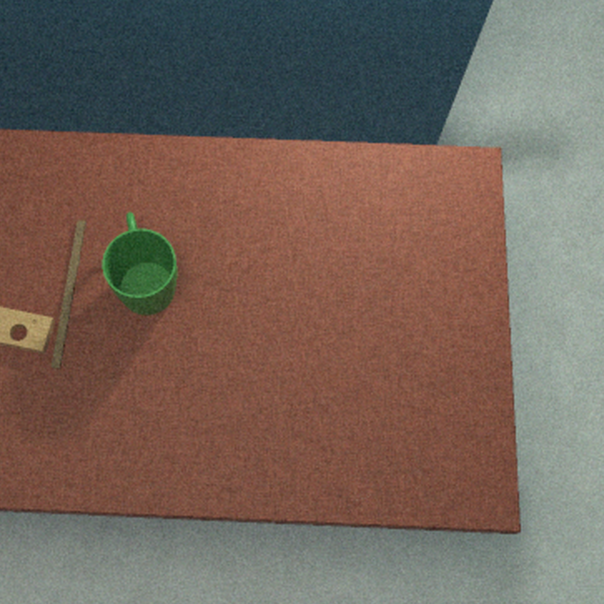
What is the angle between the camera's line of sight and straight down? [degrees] 19
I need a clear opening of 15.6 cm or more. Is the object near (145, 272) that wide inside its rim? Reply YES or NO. NO
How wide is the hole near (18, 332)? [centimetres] 2.3
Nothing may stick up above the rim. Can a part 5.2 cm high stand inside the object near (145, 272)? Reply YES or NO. YES
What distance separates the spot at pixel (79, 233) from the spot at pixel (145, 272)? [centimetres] 10.6
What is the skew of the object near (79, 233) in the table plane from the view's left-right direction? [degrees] 85
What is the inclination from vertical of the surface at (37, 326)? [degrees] 90
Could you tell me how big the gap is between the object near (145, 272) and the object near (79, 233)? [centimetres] 5.8
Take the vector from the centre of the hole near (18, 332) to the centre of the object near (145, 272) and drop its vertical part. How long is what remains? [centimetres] 17.2
